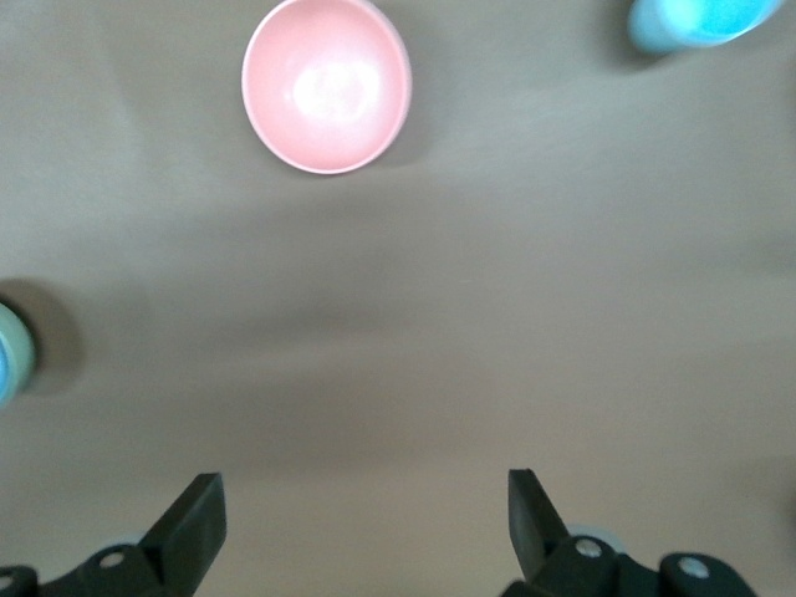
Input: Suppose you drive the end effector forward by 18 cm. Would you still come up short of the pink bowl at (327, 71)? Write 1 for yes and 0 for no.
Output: 1
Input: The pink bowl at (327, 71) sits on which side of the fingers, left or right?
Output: left
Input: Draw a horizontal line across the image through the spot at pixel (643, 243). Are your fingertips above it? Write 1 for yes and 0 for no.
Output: 0
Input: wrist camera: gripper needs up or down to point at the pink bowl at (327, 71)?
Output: up
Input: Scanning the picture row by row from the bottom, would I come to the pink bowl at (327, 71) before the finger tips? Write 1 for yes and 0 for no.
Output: 0
